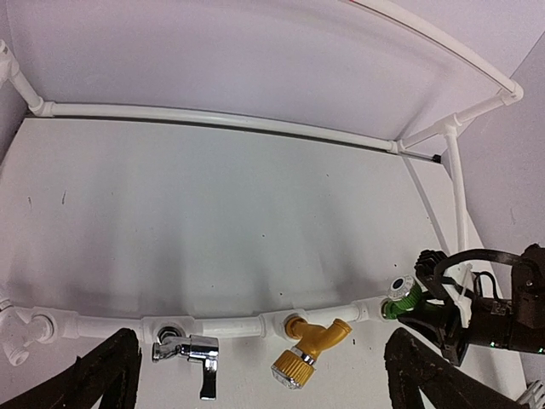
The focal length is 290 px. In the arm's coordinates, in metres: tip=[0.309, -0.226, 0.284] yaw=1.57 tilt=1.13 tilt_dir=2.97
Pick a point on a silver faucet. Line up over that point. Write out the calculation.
Silver faucet: pixel (201, 349)
Going straight down, the gripper lands at: (186, 372)
Offset right in the image ≈ 0.004 m
Offset up in the image ≈ 0.021 m
Image right, in the arm's axes = (cos(yaw), sin(yaw)) = (cos(1.57), sin(1.57)) = (0.001, 1.000)
Image up, in the arm's axes = (-sin(yaw), cos(yaw)) = (-1.000, 0.001)
Move = offset right × image right + offset up × image up = 0.004 × (0.001, 1.000) + 0.021 × (-1.000, 0.001) = (-0.021, 0.004) m
New position = tip + move = (0.309, -0.226) + (-0.021, 0.004) = (0.288, -0.222) m
Length of the move = √((-0.021)² + 0.004²) = 0.021 m
Lined up before moving (within 0.02 m)? 0.021 ≥ 0.02, so no
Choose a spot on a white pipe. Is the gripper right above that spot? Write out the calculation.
White pipe: pixel (390, 12)
Going straight down, the gripper lands at: (186, 372)
Offset right in the image ≈ 0.126 m
Offset up in the image ≈ 0.318 m
Image right, in the arm's axes = (cos(yaw), sin(yaw)) = (cos(1.57), sin(1.57)) = (0.001, 1.000)
Image up, in the arm's axes = (-sin(yaw), cos(yaw)) = (-1.000, 0.001)
Move = offset right × image right + offset up × image up = 0.126 × (0.001, 1.000) + 0.318 × (-1.000, 0.001) = (-0.318, 0.126) m
New position = tip + move = (0.309, -0.226) + (-0.318, 0.126) = (-0.009, -0.100) m
Length of the move = √((-0.318)² + 0.126²) = 0.342 m
Lined up (within 0.02 m)? 0.342 ≥ 0.02, so no
